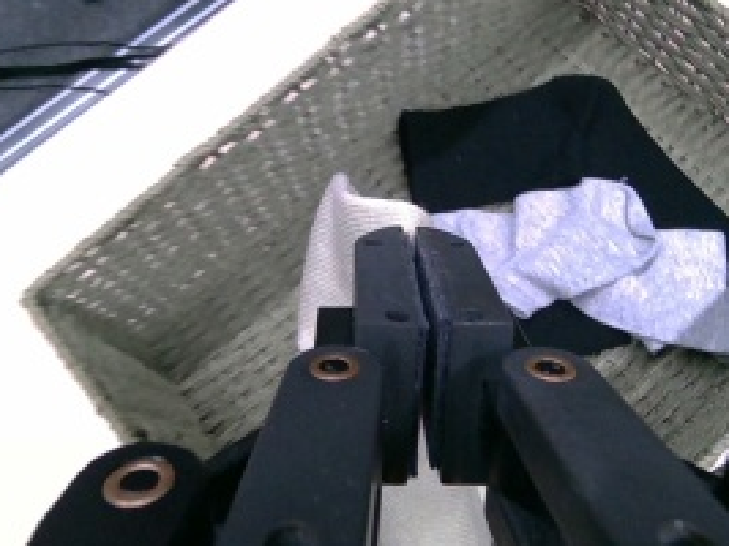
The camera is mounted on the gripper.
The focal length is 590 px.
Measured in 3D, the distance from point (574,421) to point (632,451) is 0.7 cm.
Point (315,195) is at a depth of 38.9 cm.
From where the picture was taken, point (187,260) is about 34.4 cm away.
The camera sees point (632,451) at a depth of 6.0 cm.
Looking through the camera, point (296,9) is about 45.2 cm away.
